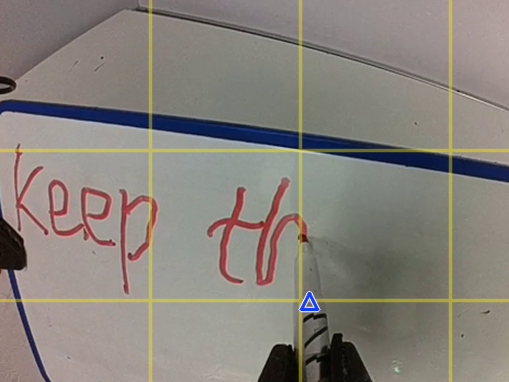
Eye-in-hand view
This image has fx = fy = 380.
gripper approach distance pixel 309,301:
0.020 meters
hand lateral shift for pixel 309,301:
left 0.003 meters
